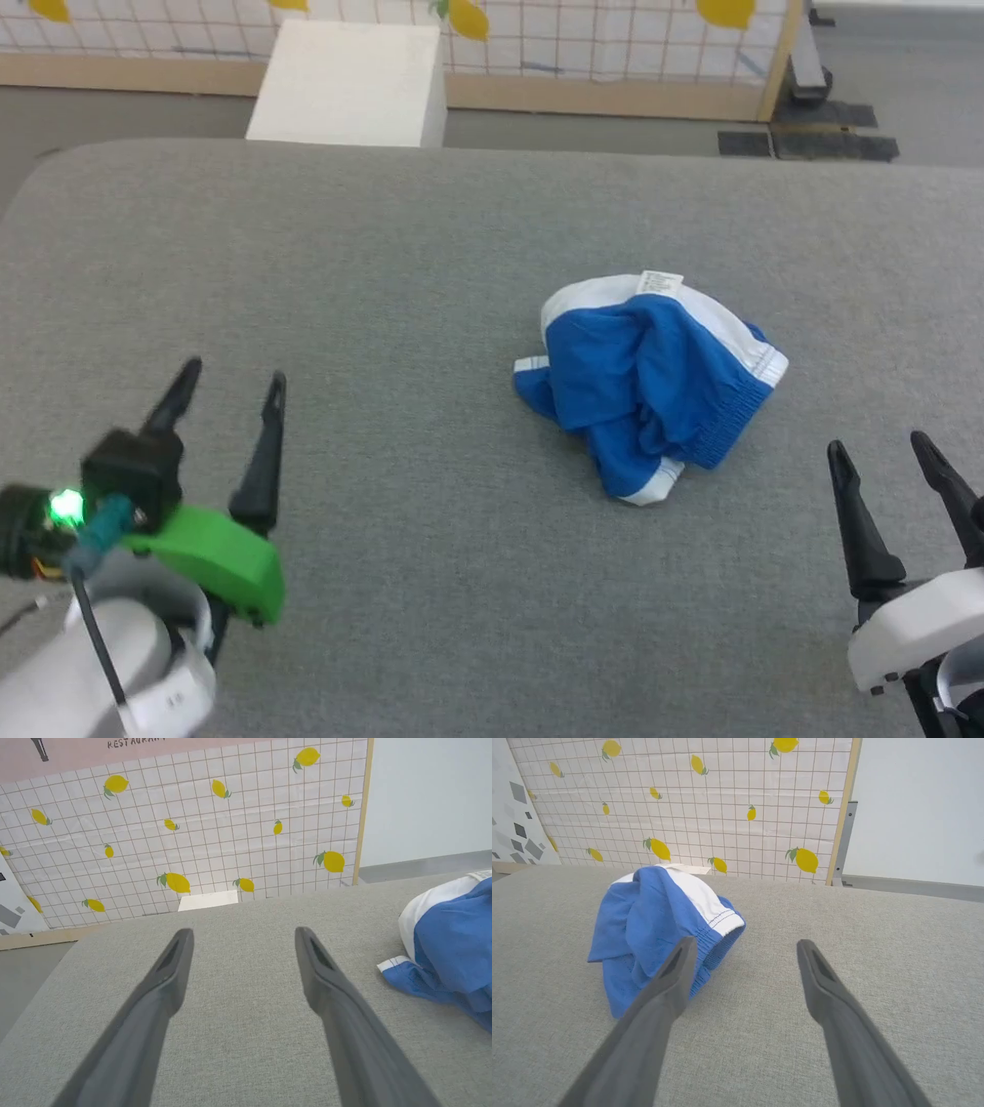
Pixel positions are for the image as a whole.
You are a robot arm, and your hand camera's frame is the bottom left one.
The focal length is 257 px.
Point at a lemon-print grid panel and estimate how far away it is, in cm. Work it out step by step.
Location: (191, 843)
Opposite edges: (6, 858), (362, 804)
Size in pixels = sqrt((362 - 6)^2 + (858 - 804)^2) = 360 px
Actual size: about 120.6 cm
Distance from the camera = focal length * actual size / size in pixels = 257 * 120.6 / 360 = 86.1 cm
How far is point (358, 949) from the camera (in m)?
0.318
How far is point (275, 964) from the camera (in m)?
0.315
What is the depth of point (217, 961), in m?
0.335
